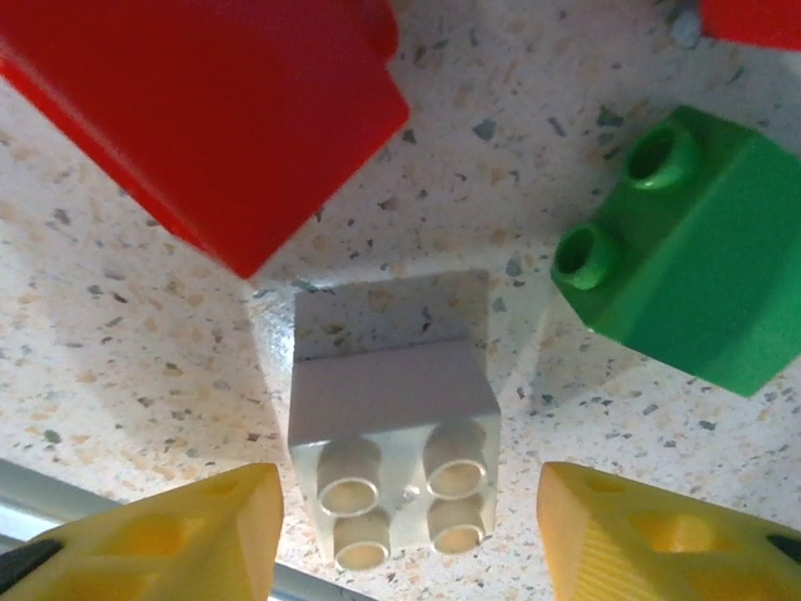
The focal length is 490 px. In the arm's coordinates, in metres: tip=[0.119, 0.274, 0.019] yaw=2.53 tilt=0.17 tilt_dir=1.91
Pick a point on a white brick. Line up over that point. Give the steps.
White brick: pixel (394, 463)
Going straight down, the gripper lands at: (409, 487)
Error right in the picture ≈ -0.003 m
Error up in the picture ≈ 0.019 m
Picture right, in the arm's axes = (cos(yaw), sin(yaw)) = (cos(2.53), sin(2.53)) = (-0.819, 0.574)
Picture up, in the arm's axes = (-sin(yaw), cos(yaw)) = (-0.574, -0.819)
Move = error right × picture right + error up × picture up = -0.003 × (-0.819, 0.574) + 0.019 × (-0.574, -0.819) = (-0.008, -0.017) m
Goal = tip + move = (0.119, 0.274) + (-0.008, -0.017) = (0.111, 0.257) m
Length of the move = √((-0.008)² + (-0.017)²) = 0.019 m
Lined up to begin with (within 0.02 m)? 0.019 < 0.02, so yes
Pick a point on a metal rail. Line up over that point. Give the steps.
Metal rail: pixel (50, 501)
Going straight down, the gripper lands at: (409, 487)
Error right in the picture ≈ -0.070 m
Error up in the picture ≈ -0.004 m
Picture right, in the arm's axes = (cos(yaw), sin(yaw)) = (cos(2.53), sin(2.53)) = (-0.819, 0.574)
Picture up, in the arm's axes = (-sin(yaw), cos(yaw)) = (-0.574, -0.819)
Move = error right × picture right + error up × picture up = -0.070 × (-0.819, 0.574) + (-0.004) × (-0.574, -0.819) = (0.060, -0.037) m
Goal = tip + move = (0.119, 0.274) + (0.060, -0.037) = (0.179, 0.237) m
Length of the move = √(0.060² + (-0.037)²) = 0.070 m
Lined up to begin with (within 0.02 m)? 0.070 ≥ 0.02, so no
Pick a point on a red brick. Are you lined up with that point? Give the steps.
Red brick: pixel (213, 113)
Going straight down, the gripper lands at: (409, 487)
Error right in the picture ≈ -0.017 m
Error up in the picture ≈ 0.073 m
Picture right, in the arm's axes = (cos(yaw), sin(yaw)) = (cos(2.53), sin(2.53)) = (-0.819, 0.574)
Picture up, in the arm's axes = (-sin(yaw), cos(yaw)) = (-0.574, -0.819)
Move = error right × picture right + error up × picture up = -0.017 × (-0.819, 0.574) + 0.073 × (-0.574, -0.819) = (-0.028, -0.070) m
Goal = tip + move = (0.119, 0.274) + (-0.028, -0.070) = (0.091, 0.204) m
Length of the move = √((-0.028)² + (-0.070)²) = 0.075 m
Lined up (within 0.02 m)? 0.075 ≥ 0.02, so no
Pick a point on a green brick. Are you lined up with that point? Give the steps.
Green brick: pixel (682, 276)
Going straight down, the gripper lands at: (409, 487)
Error right in the picture ≈ 0.037 m
Error up in the picture ≈ 0.047 m
Picture right, in the arm's axes = (cos(yaw), sin(yaw)) = (cos(2.53), sin(2.53)) = (-0.819, 0.574)
Picture up, in the arm's axes = (-sin(yaw), cos(yaw)) = (-0.574, -0.819)
Move = error right × picture right + error up × picture up = 0.037 × (-0.819, 0.574) + 0.047 × (-0.574, -0.819) = (-0.057, -0.017) m
Goal = tip + move = (0.119, 0.274) + (-0.057, -0.017) = (0.062, 0.257) m
Length of the move = √((-0.057)² + (-0.017)²) = 0.059 m
Lined up (within 0.02 m)? 0.059 ≥ 0.02, so no
